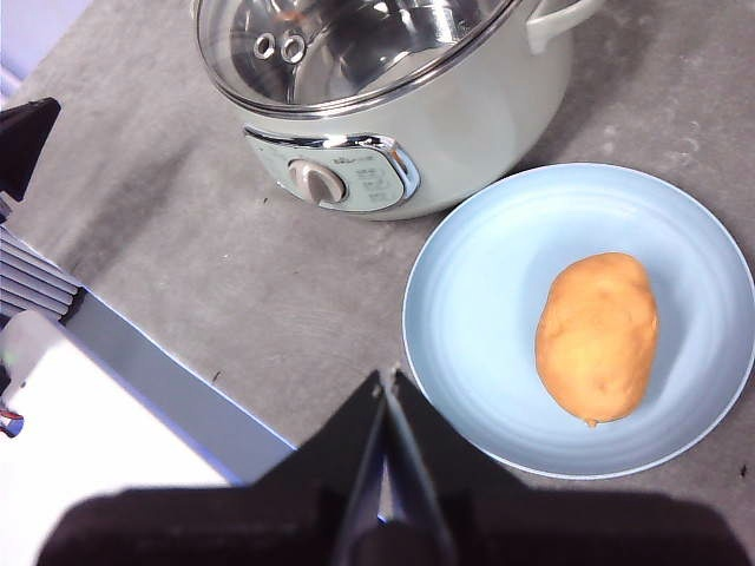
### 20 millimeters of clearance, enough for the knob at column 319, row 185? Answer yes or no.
No

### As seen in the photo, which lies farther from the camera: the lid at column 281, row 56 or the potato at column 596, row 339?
The lid

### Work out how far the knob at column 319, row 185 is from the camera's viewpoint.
343 millimeters

